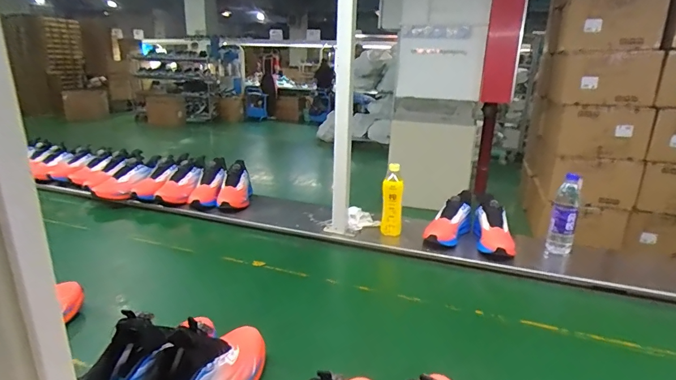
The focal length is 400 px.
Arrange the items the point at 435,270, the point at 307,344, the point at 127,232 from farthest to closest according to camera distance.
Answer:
the point at 127,232 > the point at 435,270 > the point at 307,344

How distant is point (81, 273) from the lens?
1.088 m

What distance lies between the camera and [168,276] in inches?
42.98

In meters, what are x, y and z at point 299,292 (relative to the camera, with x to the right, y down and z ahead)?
(-0.095, 0.252, 0.986)

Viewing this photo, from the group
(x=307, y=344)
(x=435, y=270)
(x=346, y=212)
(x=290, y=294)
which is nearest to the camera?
(x=307, y=344)

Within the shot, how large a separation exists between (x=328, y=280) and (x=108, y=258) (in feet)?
2.080

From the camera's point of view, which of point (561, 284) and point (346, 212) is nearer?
point (561, 284)

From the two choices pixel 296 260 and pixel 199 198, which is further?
pixel 199 198

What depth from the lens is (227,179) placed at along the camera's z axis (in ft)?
4.701

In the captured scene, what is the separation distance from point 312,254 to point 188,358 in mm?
574

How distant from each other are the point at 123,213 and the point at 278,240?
0.624 metres

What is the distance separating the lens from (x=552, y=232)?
44.65 inches

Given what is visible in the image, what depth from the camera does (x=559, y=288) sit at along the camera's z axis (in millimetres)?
1034

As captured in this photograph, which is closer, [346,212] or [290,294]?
[290,294]

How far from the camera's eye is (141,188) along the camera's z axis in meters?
1.452

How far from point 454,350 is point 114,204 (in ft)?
4.282

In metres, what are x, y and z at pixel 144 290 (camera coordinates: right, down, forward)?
(-0.522, 0.272, 1.082)

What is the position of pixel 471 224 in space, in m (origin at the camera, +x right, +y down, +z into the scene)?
(0.422, 0.108, 1.267)

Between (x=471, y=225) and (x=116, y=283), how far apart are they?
1043 millimetres

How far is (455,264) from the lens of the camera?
111.6cm

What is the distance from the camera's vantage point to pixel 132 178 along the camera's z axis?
4.918 feet

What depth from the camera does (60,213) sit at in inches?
63.31

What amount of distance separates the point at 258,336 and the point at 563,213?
882mm
